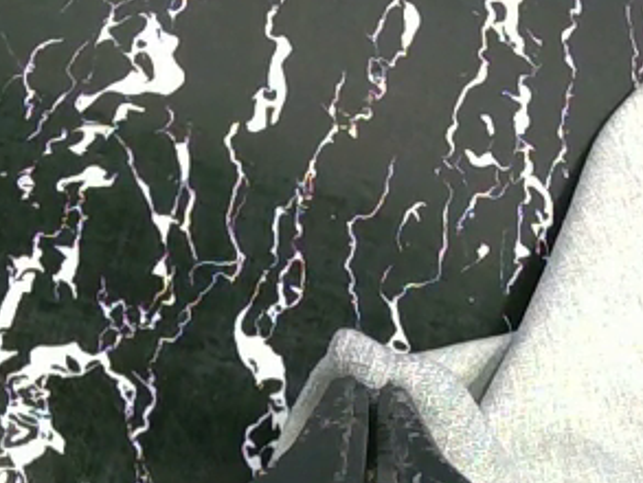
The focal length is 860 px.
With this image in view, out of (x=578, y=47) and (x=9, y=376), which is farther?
(x=578, y=47)

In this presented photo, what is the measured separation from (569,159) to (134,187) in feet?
0.719

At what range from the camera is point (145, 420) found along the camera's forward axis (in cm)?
34.3

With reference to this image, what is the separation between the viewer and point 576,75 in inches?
18.04

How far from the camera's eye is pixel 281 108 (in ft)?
1.321

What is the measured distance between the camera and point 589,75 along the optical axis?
46.1 cm

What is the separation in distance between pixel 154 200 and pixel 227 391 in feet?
0.285

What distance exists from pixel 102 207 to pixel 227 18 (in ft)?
0.362

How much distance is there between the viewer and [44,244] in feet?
1.161

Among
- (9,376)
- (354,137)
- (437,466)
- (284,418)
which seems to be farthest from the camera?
(354,137)

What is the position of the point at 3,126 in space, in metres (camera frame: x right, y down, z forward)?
(-0.130, -0.047, 0.365)

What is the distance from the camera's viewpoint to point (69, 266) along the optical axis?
354 mm

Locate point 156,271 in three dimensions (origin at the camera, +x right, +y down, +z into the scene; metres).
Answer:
(-0.068, 0.013, 0.363)

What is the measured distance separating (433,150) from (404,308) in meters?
0.082

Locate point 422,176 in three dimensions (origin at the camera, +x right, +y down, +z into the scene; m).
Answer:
(0.049, -0.031, 0.412)

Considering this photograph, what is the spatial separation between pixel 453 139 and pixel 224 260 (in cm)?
13.2

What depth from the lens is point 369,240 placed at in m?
0.394

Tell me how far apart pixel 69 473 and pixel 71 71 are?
0.555 ft

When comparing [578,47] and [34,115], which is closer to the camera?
[34,115]

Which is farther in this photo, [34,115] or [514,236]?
[514,236]

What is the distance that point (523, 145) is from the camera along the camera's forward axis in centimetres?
43.4

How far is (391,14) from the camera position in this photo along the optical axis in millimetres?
436

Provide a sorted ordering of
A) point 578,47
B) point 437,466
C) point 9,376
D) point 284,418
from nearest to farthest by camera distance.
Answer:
point 437,466
point 9,376
point 284,418
point 578,47
